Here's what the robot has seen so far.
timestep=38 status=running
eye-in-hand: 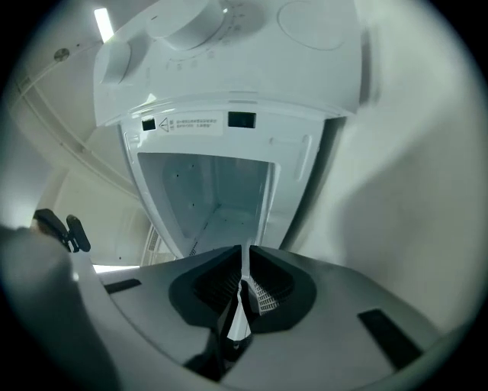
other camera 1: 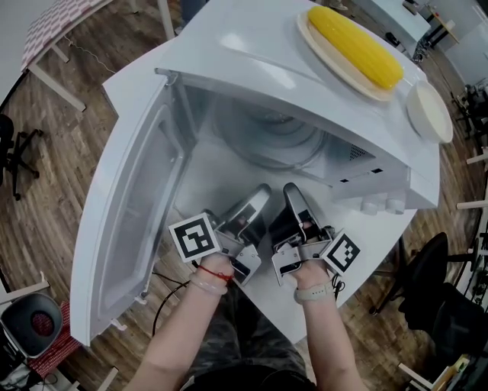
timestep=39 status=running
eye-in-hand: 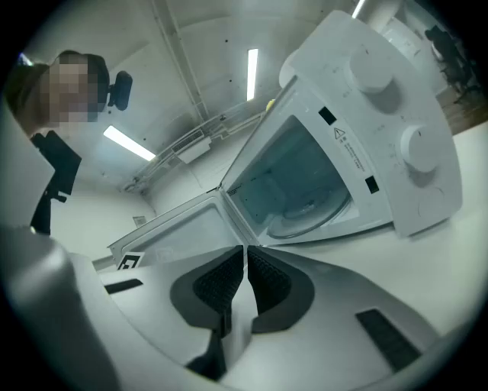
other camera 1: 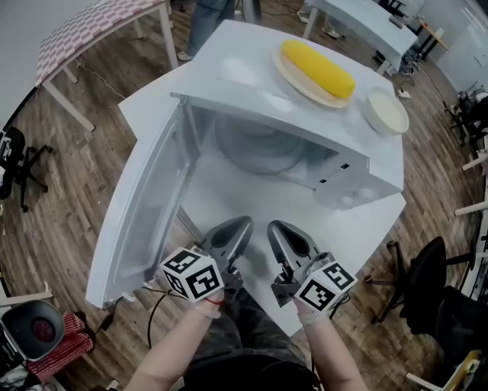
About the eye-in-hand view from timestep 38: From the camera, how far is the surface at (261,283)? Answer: about 72 millimeters
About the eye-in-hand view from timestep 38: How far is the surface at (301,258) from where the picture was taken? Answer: about 61 millimeters
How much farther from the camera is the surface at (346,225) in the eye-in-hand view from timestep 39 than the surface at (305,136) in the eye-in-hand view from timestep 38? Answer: 64 millimeters
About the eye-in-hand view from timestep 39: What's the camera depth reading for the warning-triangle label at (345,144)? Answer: about 108 millimeters
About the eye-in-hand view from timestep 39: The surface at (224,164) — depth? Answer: about 3237 millimeters
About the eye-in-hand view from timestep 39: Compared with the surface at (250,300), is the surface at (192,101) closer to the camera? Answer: no
